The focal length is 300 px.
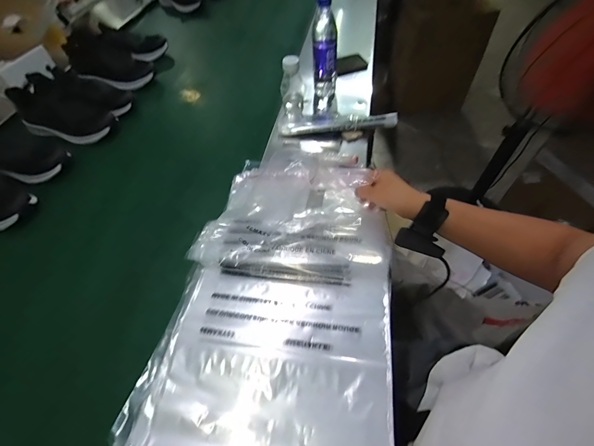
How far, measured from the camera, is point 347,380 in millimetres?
364

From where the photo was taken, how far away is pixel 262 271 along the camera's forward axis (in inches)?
17.70

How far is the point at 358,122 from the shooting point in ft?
2.351

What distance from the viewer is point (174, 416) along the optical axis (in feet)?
1.181

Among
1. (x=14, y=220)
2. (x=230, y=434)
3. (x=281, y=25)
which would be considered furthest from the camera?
(x=281, y=25)

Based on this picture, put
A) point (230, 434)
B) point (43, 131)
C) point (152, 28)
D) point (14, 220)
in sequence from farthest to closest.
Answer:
point (152, 28)
point (43, 131)
point (14, 220)
point (230, 434)

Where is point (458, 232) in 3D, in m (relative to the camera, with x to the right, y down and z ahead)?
(0.234, 0.014, 0.437)

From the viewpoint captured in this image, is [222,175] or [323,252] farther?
[222,175]

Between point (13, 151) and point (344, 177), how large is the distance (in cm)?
79.8

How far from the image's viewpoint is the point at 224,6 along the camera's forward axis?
1492mm

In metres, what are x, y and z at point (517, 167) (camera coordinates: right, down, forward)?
(0.939, -0.234, 1.284)

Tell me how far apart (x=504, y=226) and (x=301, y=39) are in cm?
92.9

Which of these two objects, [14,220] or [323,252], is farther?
[14,220]

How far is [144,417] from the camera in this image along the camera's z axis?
0.366m

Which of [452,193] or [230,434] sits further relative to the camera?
[452,193]

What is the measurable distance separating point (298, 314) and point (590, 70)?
784mm

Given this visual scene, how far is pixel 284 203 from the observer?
1.952 feet

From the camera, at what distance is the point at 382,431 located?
0.333 meters

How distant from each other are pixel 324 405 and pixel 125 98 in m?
0.928

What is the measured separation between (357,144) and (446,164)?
105.7 centimetres

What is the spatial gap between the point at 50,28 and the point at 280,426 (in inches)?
54.67

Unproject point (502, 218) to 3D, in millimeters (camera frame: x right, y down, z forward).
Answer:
(272, -5, 401)

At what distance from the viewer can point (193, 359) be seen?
38.9cm
